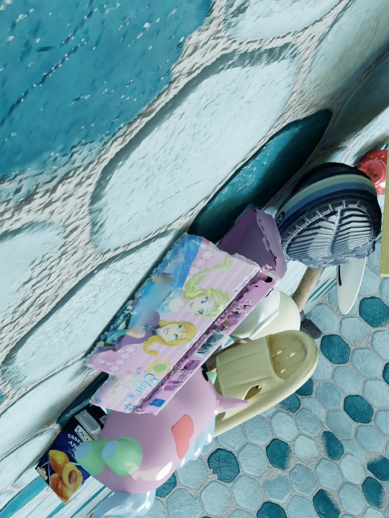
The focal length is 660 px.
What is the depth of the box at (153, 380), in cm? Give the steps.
Edge pixels: (270, 215), (97, 404)
True size: about 23.5 cm
Size in pixels = sqrt((270 - 97)^2 + (404 - 215)^2) = 256 px
Distance from the camera = focal length * true size / size in pixels = 660 * 23.5 / 256 = 60.6 cm
